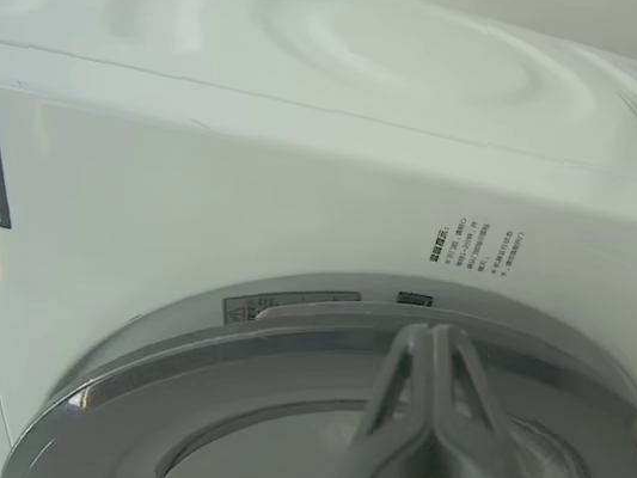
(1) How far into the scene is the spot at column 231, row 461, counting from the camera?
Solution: 15.4 inches
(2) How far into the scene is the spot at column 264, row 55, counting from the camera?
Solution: 14.3 inches
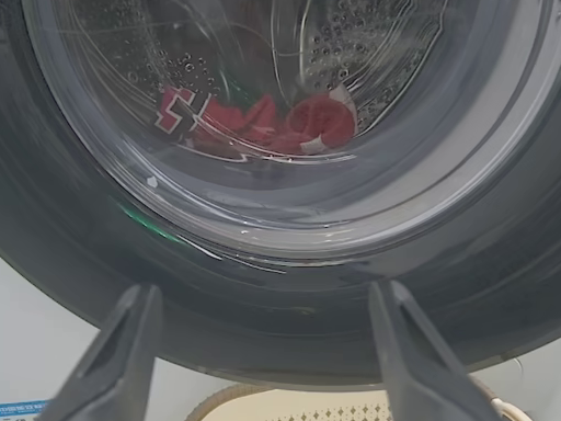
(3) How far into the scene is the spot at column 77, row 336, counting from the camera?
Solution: 17.1 inches
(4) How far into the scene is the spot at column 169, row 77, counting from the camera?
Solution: 15.2 inches
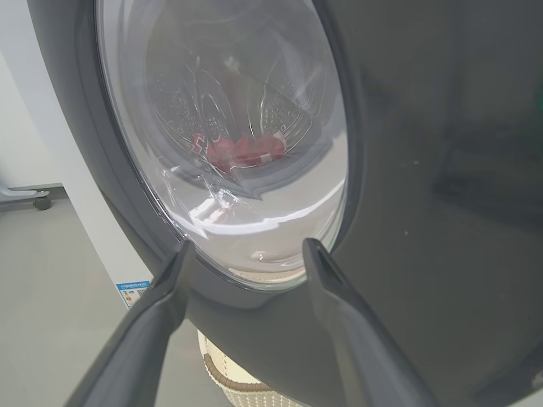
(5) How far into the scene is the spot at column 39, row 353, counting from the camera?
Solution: 17.0 inches
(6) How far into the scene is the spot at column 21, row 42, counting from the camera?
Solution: 10.9 inches
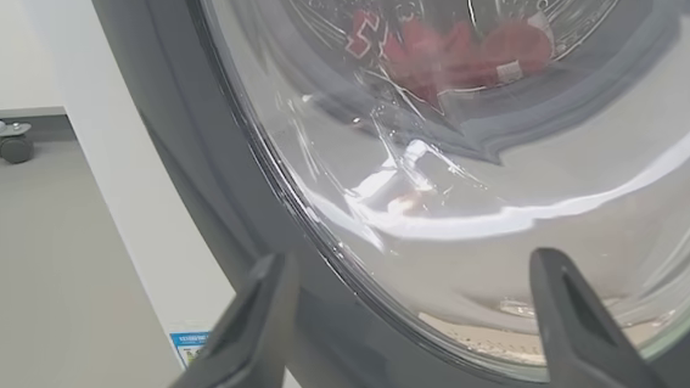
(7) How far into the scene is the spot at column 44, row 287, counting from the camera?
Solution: 26.9 inches
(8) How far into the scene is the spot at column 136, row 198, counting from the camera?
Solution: 18.1 inches
